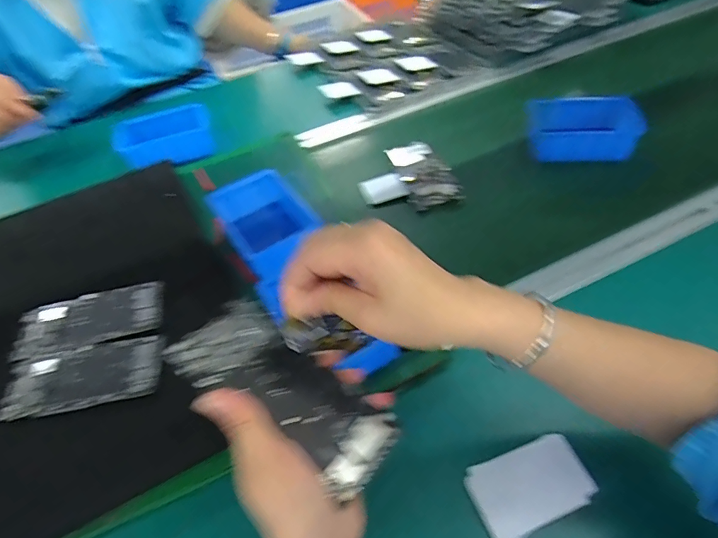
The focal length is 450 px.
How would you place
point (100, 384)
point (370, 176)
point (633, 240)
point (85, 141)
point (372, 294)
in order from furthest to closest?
point (85, 141), point (370, 176), point (633, 240), point (100, 384), point (372, 294)

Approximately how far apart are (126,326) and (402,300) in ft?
1.265

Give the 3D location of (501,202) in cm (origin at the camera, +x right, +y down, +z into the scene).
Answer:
(20.6, -9.6, 64.8)

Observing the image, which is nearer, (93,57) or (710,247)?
(710,247)

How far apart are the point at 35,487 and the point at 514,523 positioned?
45.0 centimetres

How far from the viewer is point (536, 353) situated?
0.292 meters

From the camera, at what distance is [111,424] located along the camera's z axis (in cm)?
48.6

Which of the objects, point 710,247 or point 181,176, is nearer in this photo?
point 710,247

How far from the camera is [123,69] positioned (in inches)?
35.61

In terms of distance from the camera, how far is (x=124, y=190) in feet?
2.294

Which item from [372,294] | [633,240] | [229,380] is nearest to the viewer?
[372,294]

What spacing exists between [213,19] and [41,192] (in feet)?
1.988

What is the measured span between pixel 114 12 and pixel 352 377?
889 millimetres

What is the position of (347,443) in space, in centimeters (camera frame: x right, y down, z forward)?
(-0.8, 11.6, 30.2)

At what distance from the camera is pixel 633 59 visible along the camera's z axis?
0.789 m

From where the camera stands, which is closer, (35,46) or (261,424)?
(261,424)

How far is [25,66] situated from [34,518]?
2.744ft

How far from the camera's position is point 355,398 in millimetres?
326

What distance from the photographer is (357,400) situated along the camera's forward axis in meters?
0.325

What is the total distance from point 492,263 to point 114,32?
32.23 inches

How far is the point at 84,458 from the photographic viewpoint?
47.0 centimetres

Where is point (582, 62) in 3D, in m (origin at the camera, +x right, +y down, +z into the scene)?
(0.409, -0.379, 0.822)

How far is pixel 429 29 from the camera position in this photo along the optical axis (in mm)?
1032
